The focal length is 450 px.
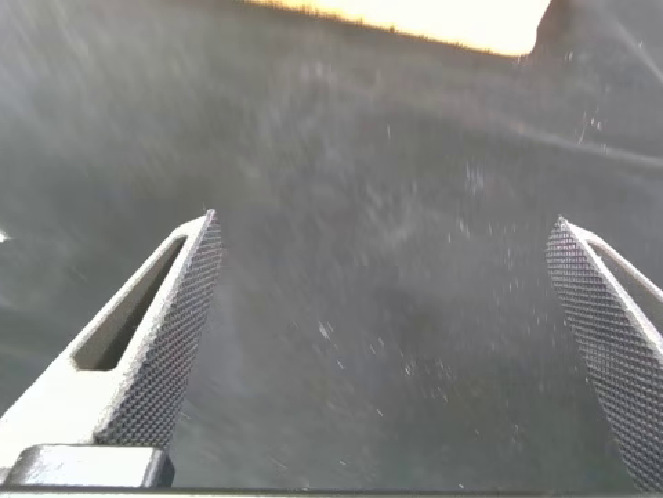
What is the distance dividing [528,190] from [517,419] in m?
0.160

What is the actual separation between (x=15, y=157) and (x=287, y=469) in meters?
0.266

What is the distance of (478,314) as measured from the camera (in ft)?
0.882

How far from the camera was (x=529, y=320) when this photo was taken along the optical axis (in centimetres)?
26.9

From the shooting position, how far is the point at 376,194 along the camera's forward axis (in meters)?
0.307

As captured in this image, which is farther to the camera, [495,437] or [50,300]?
[50,300]

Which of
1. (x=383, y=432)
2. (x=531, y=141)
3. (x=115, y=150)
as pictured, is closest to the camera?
(x=383, y=432)

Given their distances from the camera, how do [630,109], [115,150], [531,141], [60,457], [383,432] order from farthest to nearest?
[630,109] → [531,141] → [115,150] → [383,432] → [60,457]

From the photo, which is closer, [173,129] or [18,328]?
[18,328]

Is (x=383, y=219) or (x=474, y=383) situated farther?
(x=383, y=219)

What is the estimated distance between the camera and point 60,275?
26.6cm

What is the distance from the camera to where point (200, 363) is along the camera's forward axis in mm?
246

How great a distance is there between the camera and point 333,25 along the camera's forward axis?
1.285 feet

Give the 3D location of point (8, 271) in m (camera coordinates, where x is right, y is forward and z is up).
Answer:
(-0.186, 0.265, -0.013)

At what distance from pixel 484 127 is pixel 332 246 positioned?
0.160 meters

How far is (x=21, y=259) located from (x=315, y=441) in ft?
0.661

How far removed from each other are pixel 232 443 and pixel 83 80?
284 millimetres

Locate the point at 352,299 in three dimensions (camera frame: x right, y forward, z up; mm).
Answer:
(13, 269, -30)

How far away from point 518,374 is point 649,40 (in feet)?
1.204

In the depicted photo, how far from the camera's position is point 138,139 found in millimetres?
318

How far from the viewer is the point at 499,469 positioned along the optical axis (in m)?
0.228

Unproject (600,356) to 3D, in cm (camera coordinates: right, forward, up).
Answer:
(6.3, 10.2, -2.5)

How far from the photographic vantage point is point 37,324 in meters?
0.252
